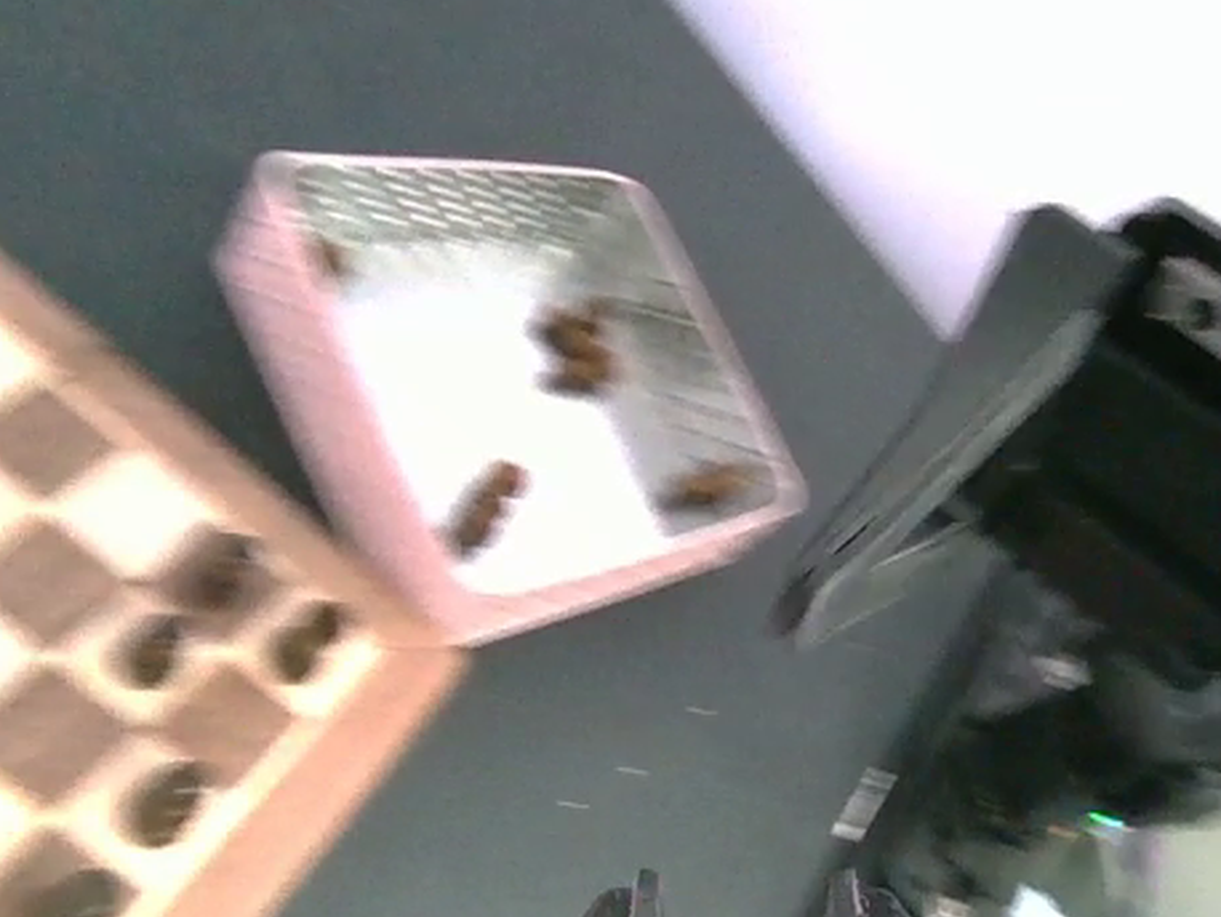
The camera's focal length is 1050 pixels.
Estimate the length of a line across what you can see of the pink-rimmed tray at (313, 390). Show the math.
Actual span ≈ 18.4 cm
Edge pixels: (396, 157), (617, 598)
Apparent span = √((617 - 396)² + (598 - 157)²) = 493 px
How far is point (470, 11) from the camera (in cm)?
52.1
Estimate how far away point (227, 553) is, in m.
0.31
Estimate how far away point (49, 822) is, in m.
0.25
